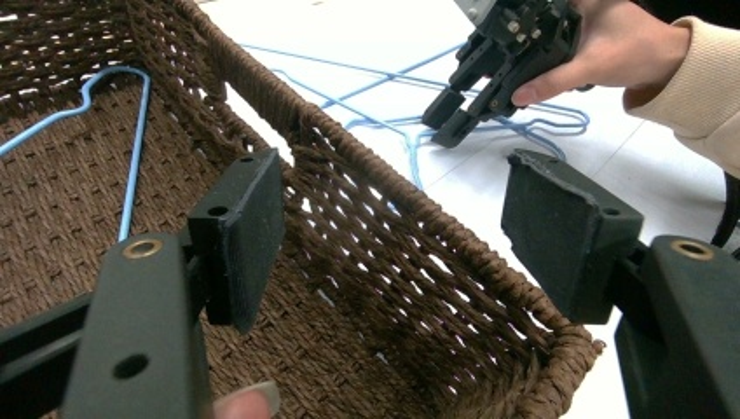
point (458, 297) distance from lens: 0.151 metres
point (606, 226) depth value: 0.077 metres
depth at point (545, 243): 0.096 metres
